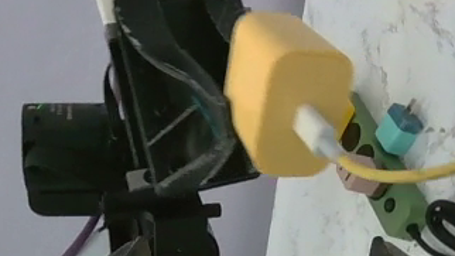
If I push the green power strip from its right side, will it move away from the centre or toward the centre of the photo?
toward the centre

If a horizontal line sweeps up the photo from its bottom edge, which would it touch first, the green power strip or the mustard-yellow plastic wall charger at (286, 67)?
the green power strip

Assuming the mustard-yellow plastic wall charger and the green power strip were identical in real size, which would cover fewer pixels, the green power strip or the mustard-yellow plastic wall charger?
the green power strip

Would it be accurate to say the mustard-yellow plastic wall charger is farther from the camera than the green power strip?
no

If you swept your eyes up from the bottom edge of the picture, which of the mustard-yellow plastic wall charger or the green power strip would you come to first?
the green power strip

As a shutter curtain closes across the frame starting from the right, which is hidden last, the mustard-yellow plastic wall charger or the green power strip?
the mustard-yellow plastic wall charger

